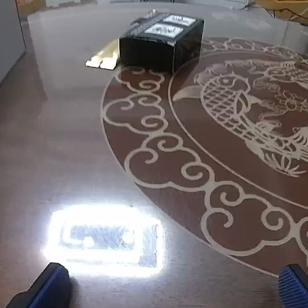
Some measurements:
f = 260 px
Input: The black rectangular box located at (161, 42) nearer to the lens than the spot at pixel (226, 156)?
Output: no
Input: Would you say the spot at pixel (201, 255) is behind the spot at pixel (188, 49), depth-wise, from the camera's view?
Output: no
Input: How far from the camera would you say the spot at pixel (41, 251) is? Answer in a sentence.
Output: The spot at pixel (41, 251) lies at roughly 0.123 m from the camera.
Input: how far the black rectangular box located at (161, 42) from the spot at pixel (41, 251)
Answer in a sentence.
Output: The straight-line distance between the black rectangular box located at (161, 42) and the spot at pixel (41, 251) is 0.198 m.
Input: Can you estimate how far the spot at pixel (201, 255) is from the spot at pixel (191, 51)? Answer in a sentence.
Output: A straight line from the spot at pixel (191, 51) to the spot at pixel (201, 255) would be 0.226 m long.
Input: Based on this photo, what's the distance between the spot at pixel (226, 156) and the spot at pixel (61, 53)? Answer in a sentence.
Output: The straight-line distance between the spot at pixel (226, 156) and the spot at pixel (61, 53) is 0.243 m.
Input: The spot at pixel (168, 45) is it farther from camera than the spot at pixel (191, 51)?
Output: no
